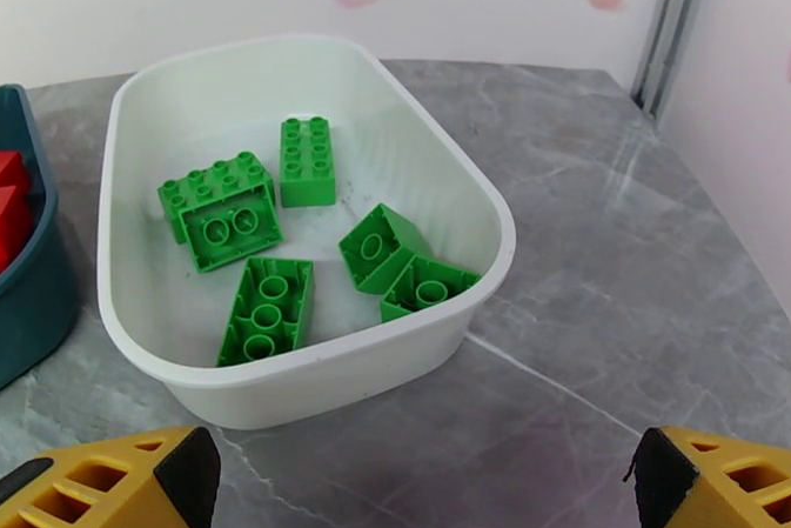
Does the white tray located at (196, 108) lie left or right of the jaws?
A: left B: right
Answer: A: left
Does the dark teal tray located at (26, 292) lie left or right of the jaws?
A: right B: left
Answer: B: left
Robot self-check: advance 0.04m in gripper direction; still short of the dark teal tray located at (26, 292)?
A: No B: Yes
Answer: B: Yes
In the picture from the camera on the wrist, what's the up/down difference between the white tray located at (196, 108) and the gripper's direction line?
Answer: Up 0.010m.
